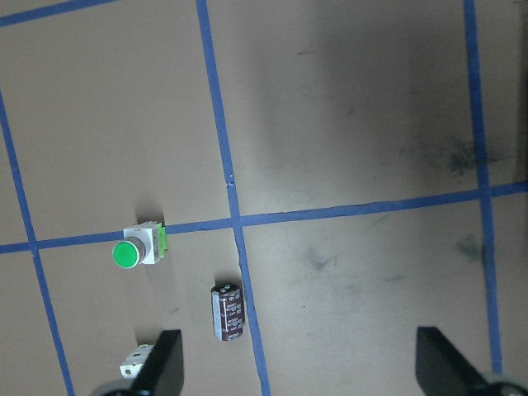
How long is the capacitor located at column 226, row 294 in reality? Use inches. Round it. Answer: Looks like 2 in.
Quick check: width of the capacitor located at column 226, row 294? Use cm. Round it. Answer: About 3 cm, judging by the image.
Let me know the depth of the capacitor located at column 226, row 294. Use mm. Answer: Roughly 382 mm.
